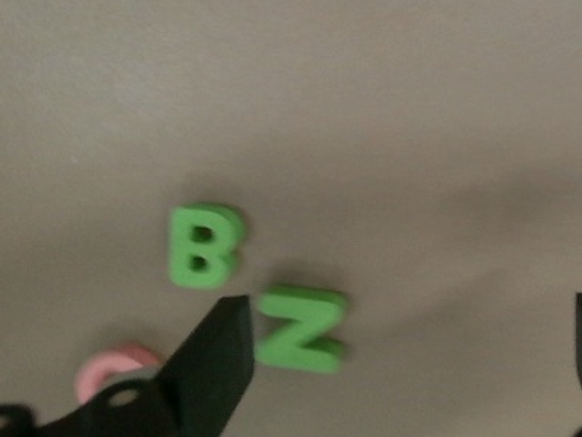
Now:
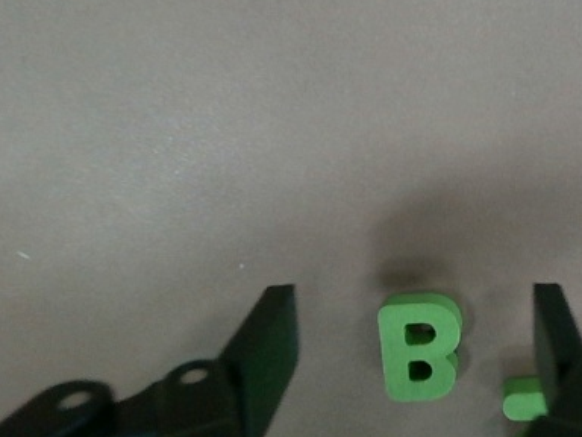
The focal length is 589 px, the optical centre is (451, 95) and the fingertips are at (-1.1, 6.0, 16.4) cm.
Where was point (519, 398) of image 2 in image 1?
[277, 298]
